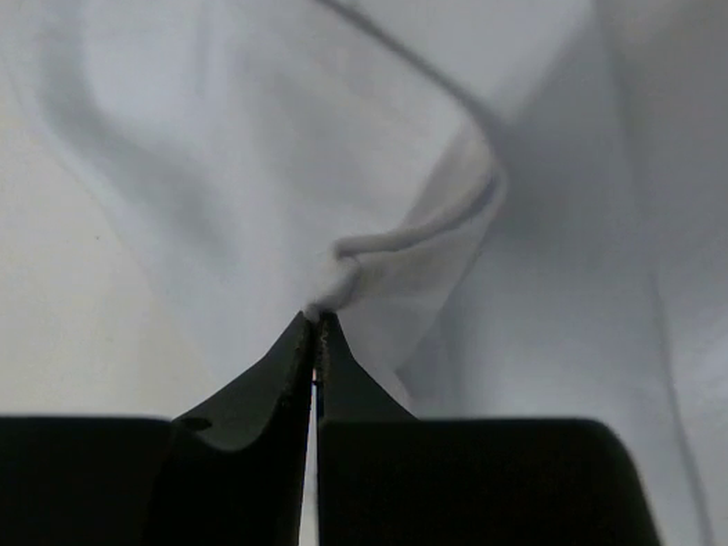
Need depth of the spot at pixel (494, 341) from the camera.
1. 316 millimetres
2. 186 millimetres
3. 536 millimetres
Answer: 2
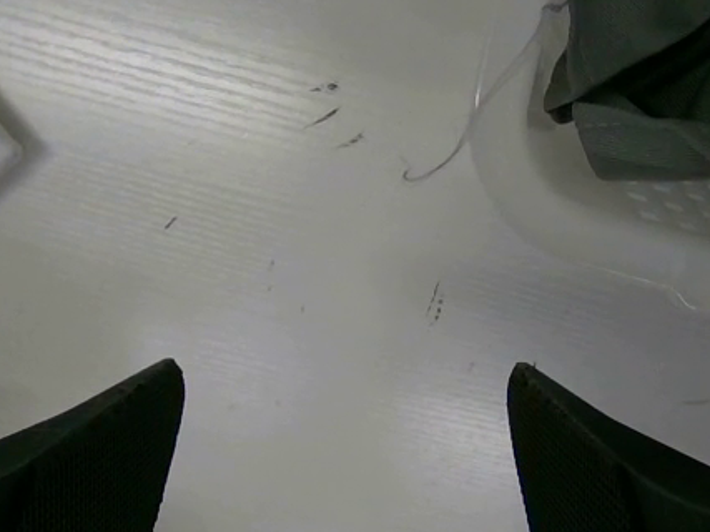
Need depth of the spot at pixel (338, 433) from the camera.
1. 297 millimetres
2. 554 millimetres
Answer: 1
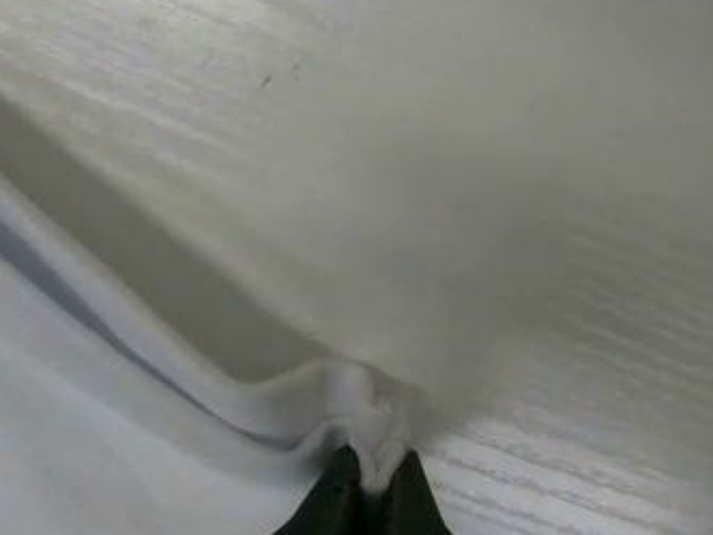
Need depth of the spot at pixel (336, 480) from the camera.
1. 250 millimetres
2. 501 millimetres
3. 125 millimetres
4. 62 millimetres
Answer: 3
